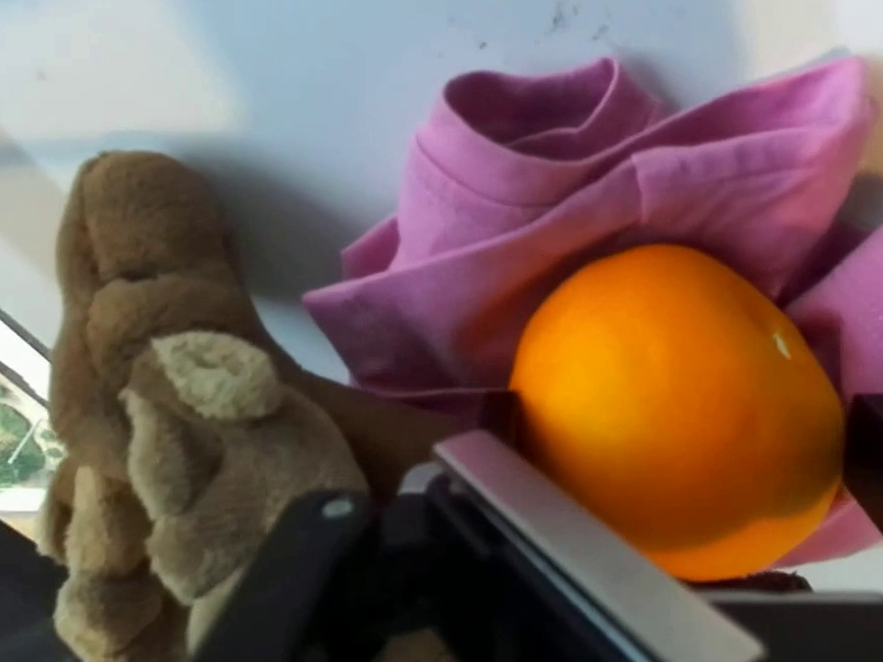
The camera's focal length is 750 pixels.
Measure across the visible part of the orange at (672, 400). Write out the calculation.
Physical size ~ 7.3 cm
Opposite edges: (551, 294), (817, 526)
Size in the image = sqrt((817 - 551)**2 + (526 - 294)**2) = 353 px
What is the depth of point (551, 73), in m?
0.16
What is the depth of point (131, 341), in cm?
15.0
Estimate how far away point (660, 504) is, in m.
0.14
